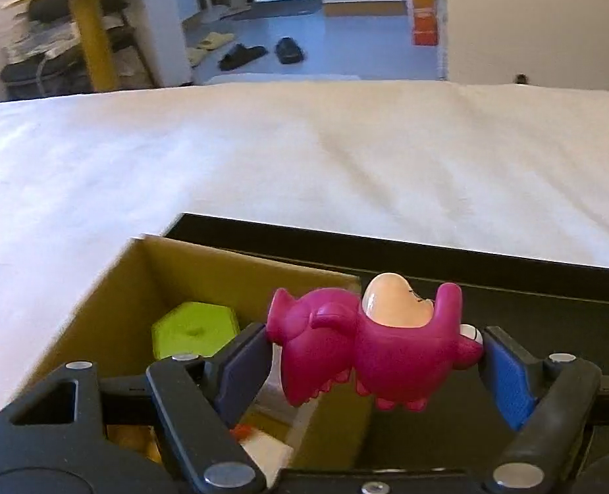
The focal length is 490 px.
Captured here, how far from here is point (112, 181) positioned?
0.61 meters

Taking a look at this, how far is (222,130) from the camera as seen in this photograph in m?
0.66

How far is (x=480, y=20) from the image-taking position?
1.40m

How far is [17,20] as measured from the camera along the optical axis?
1.53 m

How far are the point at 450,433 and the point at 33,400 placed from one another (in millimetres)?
262

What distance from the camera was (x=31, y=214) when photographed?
0.58m

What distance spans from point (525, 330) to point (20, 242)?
55.2cm

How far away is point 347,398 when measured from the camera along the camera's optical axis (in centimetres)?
24.0

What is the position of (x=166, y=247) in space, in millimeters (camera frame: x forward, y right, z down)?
(306, -88, 1)

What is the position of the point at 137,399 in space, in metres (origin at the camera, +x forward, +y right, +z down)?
(0.089, -0.033, 0.030)

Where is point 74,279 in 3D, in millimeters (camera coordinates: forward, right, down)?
(458, -234, 35)

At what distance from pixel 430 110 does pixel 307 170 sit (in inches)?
7.81

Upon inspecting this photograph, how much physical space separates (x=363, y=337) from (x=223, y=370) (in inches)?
1.48

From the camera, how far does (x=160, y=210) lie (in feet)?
1.74

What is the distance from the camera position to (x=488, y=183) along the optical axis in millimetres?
479

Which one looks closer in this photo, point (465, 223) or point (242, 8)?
point (465, 223)

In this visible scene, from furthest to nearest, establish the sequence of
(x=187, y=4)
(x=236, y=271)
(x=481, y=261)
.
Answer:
(x=187, y=4) → (x=481, y=261) → (x=236, y=271)

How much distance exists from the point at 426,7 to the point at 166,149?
178.9 cm

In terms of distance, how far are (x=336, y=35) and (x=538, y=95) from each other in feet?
6.53

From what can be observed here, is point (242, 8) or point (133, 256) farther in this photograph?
point (242, 8)

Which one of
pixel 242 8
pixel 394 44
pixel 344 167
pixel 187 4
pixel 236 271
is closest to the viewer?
pixel 236 271

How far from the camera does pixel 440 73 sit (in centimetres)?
182.5

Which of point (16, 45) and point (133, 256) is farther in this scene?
point (16, 45)
